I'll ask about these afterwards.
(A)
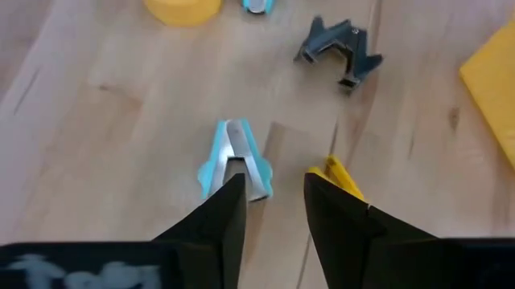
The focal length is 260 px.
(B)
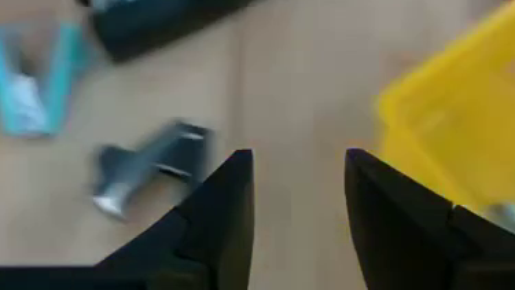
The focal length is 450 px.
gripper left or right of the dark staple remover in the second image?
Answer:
right
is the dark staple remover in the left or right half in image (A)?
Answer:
right
